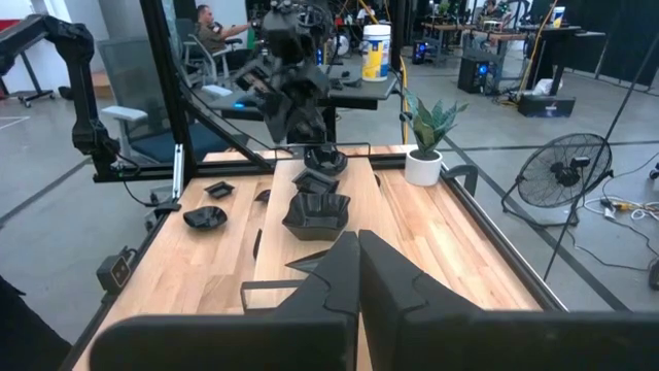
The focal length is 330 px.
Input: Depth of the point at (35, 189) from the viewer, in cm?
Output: 260.1 centimetres
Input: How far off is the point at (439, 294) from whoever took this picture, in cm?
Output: 6.5 centimetres
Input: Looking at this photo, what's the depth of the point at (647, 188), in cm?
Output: 257.8 centimetres
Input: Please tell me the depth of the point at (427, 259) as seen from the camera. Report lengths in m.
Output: 0.655 metres
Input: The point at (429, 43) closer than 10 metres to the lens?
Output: yes
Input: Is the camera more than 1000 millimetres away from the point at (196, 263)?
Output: no
